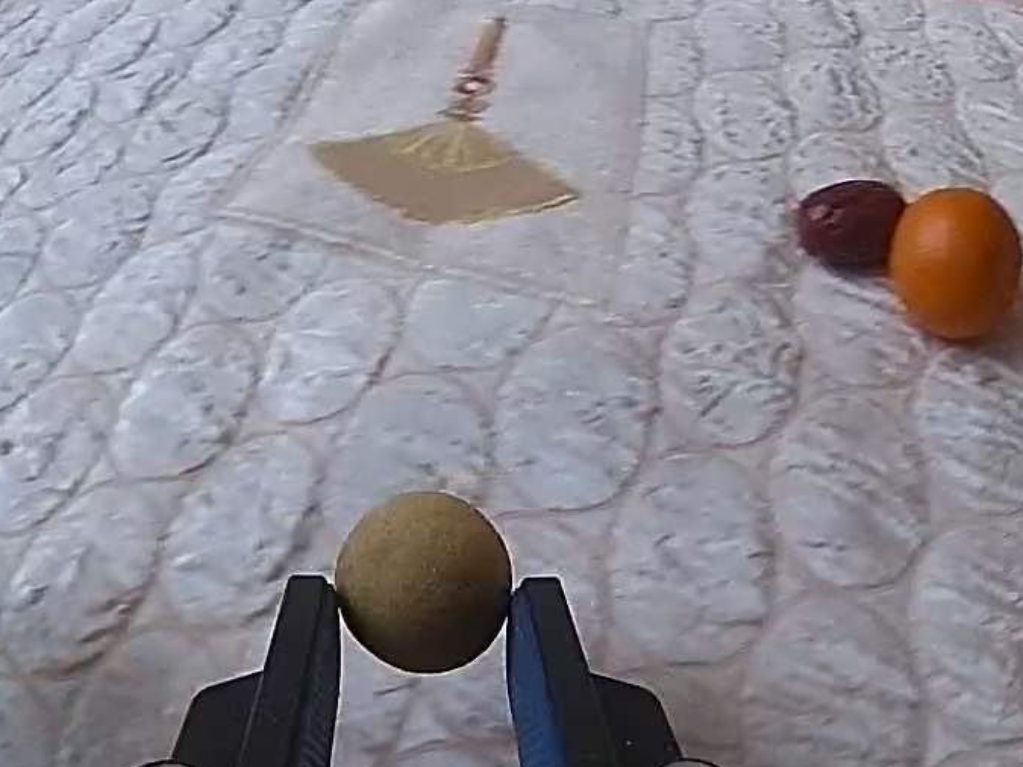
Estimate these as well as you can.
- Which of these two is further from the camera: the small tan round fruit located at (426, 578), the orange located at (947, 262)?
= orange
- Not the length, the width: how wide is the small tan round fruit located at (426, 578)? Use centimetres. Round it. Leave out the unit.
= 2
